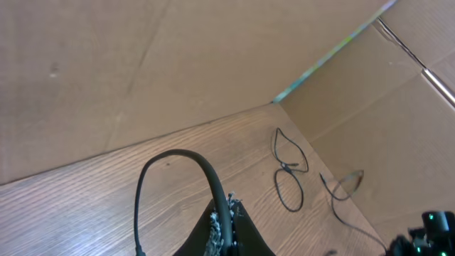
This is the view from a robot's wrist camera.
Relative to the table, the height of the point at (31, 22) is 29 cm.
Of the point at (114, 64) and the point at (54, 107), the point at (114, 64) is higher.
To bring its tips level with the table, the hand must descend 37 cm.
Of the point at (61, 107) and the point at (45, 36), the point at (45, 36) is higher.
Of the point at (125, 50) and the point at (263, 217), the point at (125, 50) is higher.
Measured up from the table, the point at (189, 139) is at 0 cm.
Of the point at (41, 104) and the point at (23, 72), the point at (41, 104) is lower.
